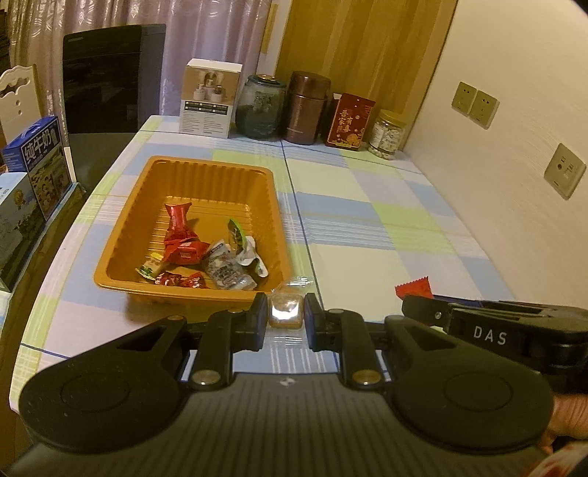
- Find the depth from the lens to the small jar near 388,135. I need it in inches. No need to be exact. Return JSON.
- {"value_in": 30}
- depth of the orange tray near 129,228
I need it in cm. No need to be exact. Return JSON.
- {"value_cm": 31}
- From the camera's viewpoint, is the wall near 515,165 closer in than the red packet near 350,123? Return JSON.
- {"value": true}
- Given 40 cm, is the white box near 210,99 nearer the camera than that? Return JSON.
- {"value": false}
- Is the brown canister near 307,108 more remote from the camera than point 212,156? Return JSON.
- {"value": true}
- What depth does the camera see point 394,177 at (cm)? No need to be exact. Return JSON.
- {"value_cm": 72}
